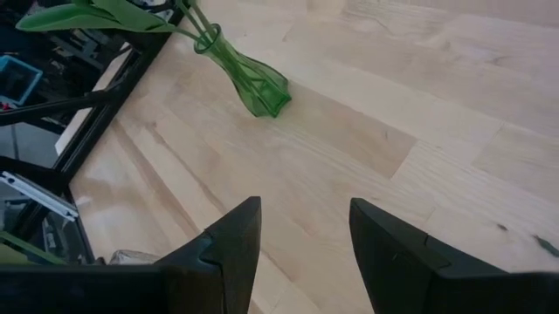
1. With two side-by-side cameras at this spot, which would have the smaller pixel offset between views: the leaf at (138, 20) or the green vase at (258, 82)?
the green vase
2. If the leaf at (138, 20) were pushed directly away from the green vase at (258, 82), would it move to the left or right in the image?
left
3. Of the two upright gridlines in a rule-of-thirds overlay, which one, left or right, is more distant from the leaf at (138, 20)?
right
